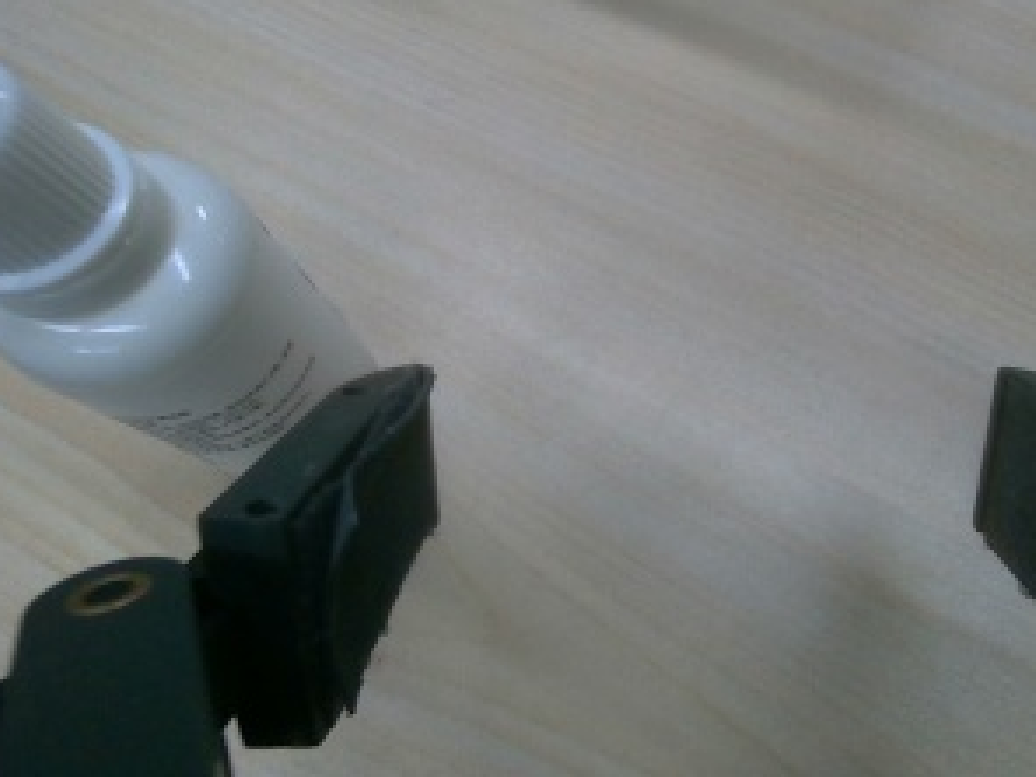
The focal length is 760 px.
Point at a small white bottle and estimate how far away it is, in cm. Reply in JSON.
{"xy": [155, 313], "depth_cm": 8.2}
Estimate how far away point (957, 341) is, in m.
0.137
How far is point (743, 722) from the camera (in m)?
0.116
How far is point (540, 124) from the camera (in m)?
0.154
